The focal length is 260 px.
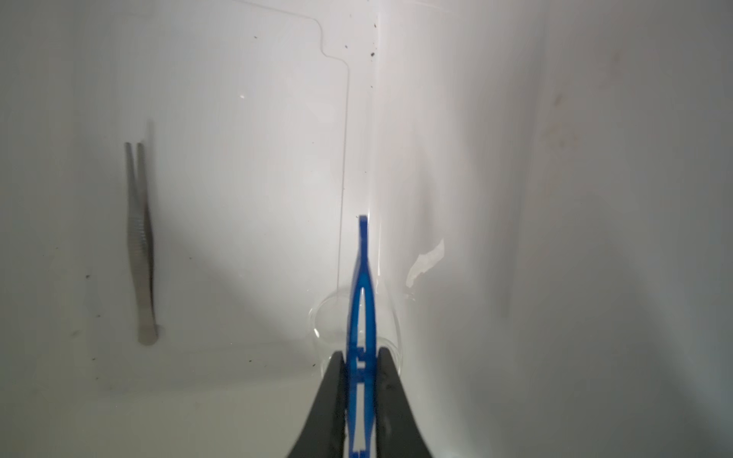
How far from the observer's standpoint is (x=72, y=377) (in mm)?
159

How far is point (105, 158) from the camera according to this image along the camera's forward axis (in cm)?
14.8

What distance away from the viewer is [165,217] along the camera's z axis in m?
0.161

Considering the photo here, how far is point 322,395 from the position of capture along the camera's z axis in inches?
2.81

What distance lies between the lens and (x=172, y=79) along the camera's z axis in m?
0.152

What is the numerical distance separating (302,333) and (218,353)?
5.8cm

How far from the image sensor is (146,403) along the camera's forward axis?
0.570 feet

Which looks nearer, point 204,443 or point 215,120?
point 215,120

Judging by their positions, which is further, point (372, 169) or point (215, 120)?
point (372, 169)

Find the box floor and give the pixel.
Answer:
(238, 158)

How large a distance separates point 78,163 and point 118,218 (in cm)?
3.5

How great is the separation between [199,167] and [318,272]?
10.3 cm

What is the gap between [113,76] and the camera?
5.66 inches

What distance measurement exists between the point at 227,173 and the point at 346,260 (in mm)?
100

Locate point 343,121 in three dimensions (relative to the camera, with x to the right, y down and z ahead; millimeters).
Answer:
(-9, -66, 184)

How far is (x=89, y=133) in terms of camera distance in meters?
0.145

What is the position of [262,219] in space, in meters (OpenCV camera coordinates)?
(-0.064, 0.000, 0.177)
